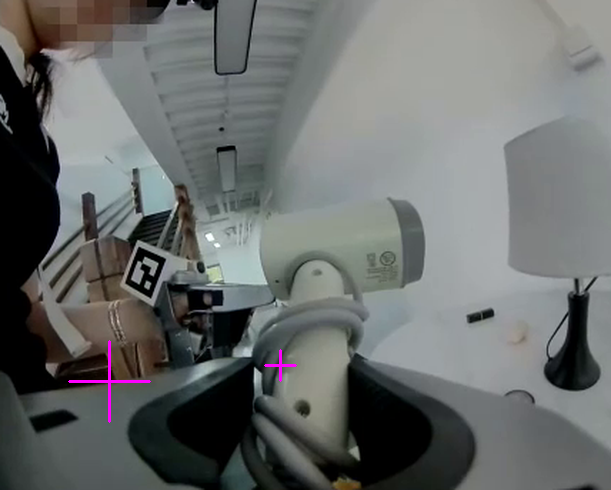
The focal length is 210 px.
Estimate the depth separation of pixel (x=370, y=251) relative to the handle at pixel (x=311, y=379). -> Approx. 2.1 inches.
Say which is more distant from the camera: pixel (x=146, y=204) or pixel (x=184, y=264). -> Pixel (x=146, y=204).
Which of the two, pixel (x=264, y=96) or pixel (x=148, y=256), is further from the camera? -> Pixel (x=264, y=96).
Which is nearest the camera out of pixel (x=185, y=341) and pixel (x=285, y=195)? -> Pixel (x=185, y=341).
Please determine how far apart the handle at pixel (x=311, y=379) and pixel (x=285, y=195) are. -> Approx. 108.8 inches.
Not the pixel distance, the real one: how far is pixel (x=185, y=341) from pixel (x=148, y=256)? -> Approx. 4.6 inches.
